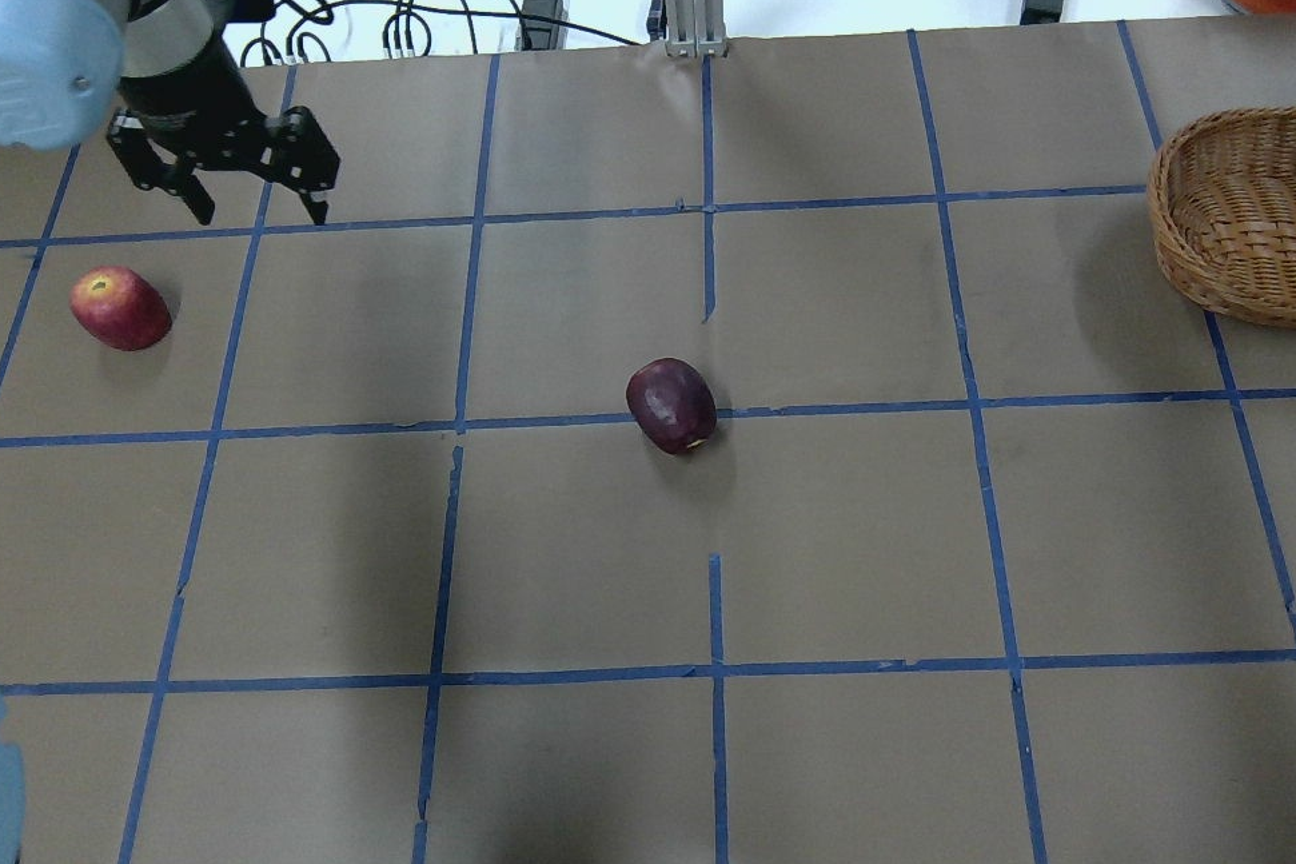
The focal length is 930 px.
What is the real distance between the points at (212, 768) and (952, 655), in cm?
62.2
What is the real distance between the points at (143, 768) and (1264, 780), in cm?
90.6
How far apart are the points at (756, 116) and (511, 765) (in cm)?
71.0
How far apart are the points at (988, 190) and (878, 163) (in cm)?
11.7
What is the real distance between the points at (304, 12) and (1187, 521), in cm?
120.1
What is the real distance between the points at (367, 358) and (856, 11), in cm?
75.1
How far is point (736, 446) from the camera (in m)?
0.867
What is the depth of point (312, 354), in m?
0.939
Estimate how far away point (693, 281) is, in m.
0.945
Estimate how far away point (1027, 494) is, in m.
0.834
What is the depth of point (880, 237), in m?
0.956
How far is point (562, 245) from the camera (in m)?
0.976
